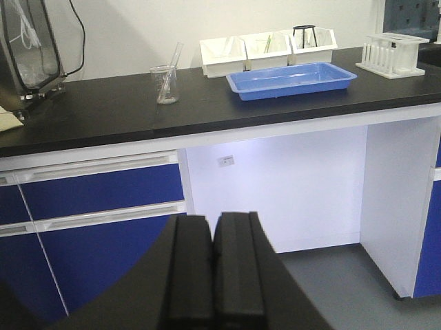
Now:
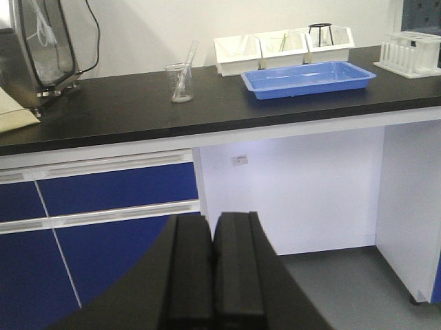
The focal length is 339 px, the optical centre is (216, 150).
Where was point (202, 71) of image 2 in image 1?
[188, 72]
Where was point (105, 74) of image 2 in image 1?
[90, 76]
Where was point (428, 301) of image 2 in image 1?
[411, 296]
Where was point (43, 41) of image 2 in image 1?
[27, 44]
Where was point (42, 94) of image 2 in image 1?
[25, 97]
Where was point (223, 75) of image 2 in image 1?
[209, 76]
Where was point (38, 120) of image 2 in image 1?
[21, 123]
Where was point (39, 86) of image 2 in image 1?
[23, 89]
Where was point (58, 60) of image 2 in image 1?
[42, 62]
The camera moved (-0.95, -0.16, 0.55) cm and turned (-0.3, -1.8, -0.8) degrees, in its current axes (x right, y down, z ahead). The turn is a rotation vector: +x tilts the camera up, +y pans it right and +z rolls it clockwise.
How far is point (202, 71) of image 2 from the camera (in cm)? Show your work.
Same point in image 1: (188, 72)
Lens distortion: small
Without the rotation = (188, 72) rotated by (0.3, 1.8, 0.8) degrees = (200, 70)
Disparity in x = 200 - 202 = -2 px, too small to triangulate
Depth by eye ~ 134.1 cm
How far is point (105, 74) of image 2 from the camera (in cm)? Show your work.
Same point in image 1: (90, 76)
Lens distortion: small
Without the rotation = (90, 76) rotated by (0.3, 1.8, 0.8) degrees = (103, 73)
Disparity in x = 103 - 105 = -2 px, too small to triangulate
Depth by eye ~ 144.5 cm
